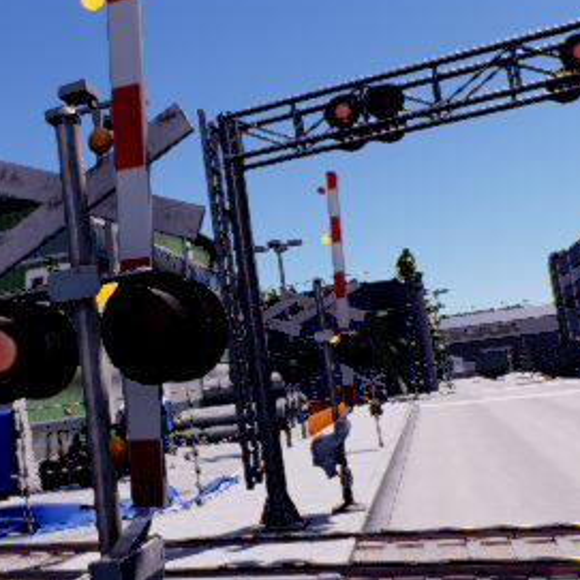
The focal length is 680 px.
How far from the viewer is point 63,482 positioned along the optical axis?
24.7 meters

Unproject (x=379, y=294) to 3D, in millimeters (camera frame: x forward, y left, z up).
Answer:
(74861, -8697, -595)

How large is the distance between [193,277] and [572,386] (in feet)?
108

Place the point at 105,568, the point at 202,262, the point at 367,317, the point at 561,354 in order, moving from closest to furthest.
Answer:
the point at 105,568 → the point at 202,262 → the point at 367,317 → the point at 561,354

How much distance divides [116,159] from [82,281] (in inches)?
36.6

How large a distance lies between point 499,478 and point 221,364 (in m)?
36.3

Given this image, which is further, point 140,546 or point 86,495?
point 86,495

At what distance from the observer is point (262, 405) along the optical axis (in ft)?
46.9

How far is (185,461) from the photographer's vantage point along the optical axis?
30.8 m

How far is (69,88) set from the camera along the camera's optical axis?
14.4m

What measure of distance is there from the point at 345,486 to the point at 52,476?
1426 cm

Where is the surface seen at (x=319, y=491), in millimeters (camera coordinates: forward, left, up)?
(18230, -648, -5306)

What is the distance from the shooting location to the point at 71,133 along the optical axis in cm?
491

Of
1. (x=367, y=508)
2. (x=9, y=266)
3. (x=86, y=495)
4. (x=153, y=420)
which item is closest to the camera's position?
(x=153, y=420)

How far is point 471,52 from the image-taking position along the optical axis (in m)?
14.0

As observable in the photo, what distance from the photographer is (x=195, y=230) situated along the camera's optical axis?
4860 mm

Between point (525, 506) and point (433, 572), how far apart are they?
6.07 m

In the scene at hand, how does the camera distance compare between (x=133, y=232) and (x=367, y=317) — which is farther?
(x=367, y=317)

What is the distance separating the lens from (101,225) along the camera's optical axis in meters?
36.0

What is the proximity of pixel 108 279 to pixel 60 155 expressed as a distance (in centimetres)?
104

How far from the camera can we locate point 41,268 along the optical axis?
34036 millimetres

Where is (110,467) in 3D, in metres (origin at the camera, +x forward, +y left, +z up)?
(4.61, 1.27, -1.25)
